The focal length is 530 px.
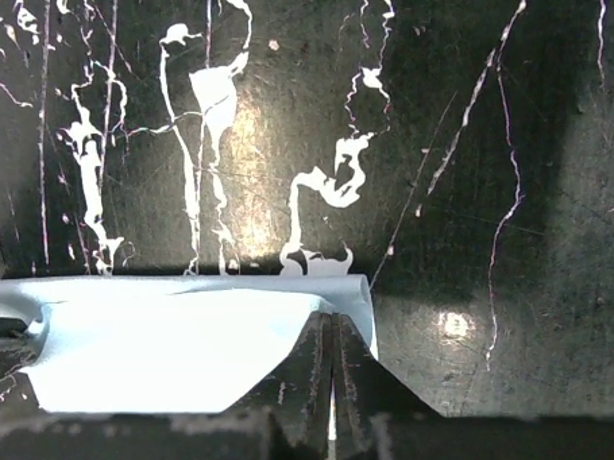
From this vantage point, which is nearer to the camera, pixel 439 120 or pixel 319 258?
pixel 439 120

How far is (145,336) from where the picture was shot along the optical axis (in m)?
0.183

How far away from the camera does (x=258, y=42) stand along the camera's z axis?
14.8 cm

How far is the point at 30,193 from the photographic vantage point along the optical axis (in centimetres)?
18.4

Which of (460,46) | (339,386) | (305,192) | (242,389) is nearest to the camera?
(339,386)

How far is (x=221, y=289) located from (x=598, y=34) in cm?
12.8

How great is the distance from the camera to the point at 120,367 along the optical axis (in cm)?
19.0

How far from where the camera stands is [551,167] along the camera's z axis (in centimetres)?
13.8

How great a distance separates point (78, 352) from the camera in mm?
192

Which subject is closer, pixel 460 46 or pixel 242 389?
pixel 460 46

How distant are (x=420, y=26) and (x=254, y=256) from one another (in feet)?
0.271

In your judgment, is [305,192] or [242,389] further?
[242,389]

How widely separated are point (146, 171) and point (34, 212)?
1.88 inches

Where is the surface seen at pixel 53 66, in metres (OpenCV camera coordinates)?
(-0.077, -0.049, 0.167)

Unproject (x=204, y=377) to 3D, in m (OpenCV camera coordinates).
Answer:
(-0.035, 0.051, 0.182)

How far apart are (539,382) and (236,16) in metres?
0.139

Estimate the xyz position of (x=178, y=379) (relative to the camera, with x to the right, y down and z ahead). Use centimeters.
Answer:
(-4.5, 5.3, 18.5)

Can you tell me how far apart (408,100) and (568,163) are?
46 mm

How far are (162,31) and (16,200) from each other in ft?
0.266

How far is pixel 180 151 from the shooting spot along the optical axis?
165 millimetres

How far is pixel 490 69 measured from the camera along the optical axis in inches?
5.31

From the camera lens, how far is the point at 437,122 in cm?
14.2

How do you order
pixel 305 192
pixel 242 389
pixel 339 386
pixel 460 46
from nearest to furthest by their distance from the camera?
pixel 339 386 → pixel 460 46 → pixel 305 192 → pixel 242 389
